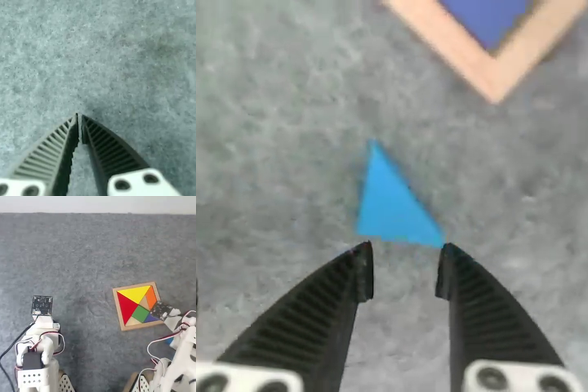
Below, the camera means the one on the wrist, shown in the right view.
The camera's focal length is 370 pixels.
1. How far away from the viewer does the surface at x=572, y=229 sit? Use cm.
Around 15.8 centimetres.
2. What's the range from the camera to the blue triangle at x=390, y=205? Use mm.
Roughly 137 millimetres.
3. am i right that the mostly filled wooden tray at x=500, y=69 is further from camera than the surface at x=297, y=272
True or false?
false
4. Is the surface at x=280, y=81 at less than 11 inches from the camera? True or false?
true
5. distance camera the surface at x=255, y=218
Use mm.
That's 137 millimetres.
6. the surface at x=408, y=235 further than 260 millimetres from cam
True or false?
false
